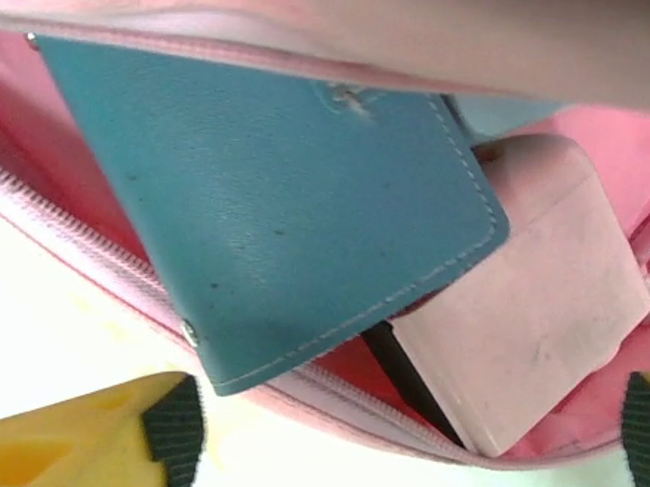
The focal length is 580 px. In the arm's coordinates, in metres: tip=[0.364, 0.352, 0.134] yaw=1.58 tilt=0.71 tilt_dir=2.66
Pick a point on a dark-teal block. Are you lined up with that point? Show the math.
Dark-teal block: at (277, 205)
Where the gripper would land if lowered straight down: (280, 334)
Error right in the picture ~ -0.018 m
Error up in the picture ~ 0.034 m
Picture right, in the arm's axes = (cos(yaw), sin(yaw)) = (cos(1.58), sin(1.58)) = (-0.009, 1.000)
Picture up, in the arm's axes = (-sin(yaw), cos(yaw)) = (-1.000, -0.009)
Move = error right * picture right + error up * picture up = -0.018 * (-0.009, 1.000) + 0.034 * (-1.000, -0.009) = (-0.034, -0.018) m
New position = tip + move = (0.364, 0.352) + (-0.034, -0.018) = (0.330, 0.334) m
Distance to move = sqrt((-0.034)**2 + (-0.018)**2) = 0.038 m
Lined up (within 0.02 m)? 0.038 >= 0.02, so no
